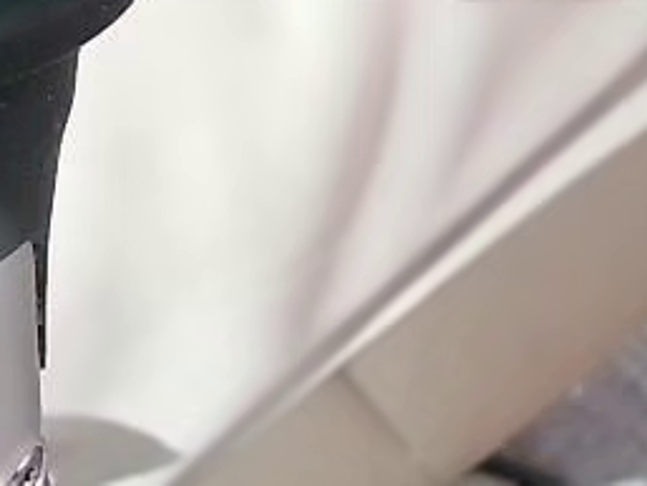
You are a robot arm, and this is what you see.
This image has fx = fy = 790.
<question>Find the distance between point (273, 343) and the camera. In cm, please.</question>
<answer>Maybe 27.7 cm.</answer>
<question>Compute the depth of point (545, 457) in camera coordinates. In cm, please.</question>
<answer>I'd estimate 59.0 cm.</answer>
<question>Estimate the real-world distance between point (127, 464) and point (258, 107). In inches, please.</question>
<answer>Just about 5.4 in.</answer>
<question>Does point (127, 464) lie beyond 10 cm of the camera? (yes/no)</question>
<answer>yes</answer>
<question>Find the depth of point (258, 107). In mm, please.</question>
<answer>Its depth is about 228 mm.</answer>
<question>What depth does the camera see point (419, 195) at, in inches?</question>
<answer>Around 10.6 in.</answer>
